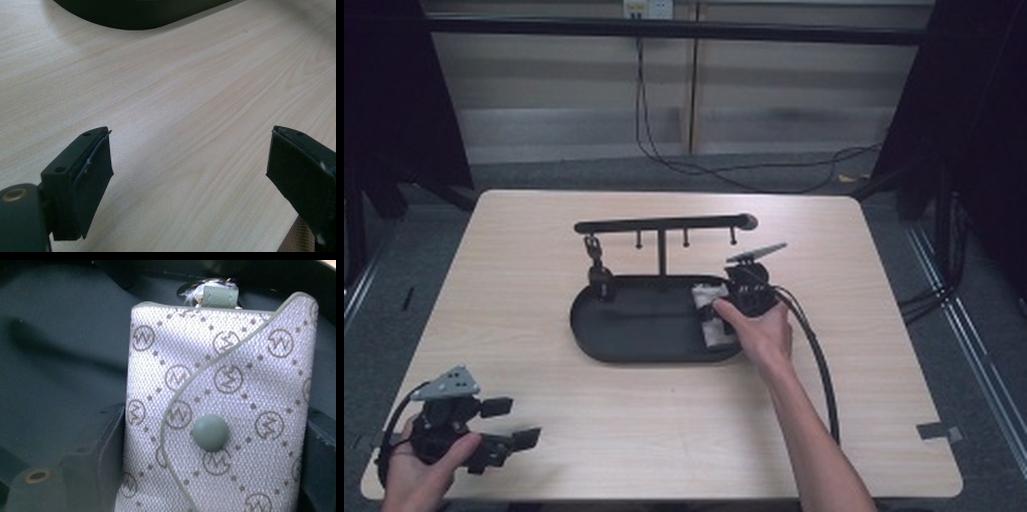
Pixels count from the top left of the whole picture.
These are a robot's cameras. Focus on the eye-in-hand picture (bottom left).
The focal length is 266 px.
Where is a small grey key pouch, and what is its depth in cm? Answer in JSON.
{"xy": [217, 429], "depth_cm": 6.6}
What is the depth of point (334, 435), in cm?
6.9
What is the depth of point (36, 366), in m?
0.170
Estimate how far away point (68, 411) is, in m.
0.153
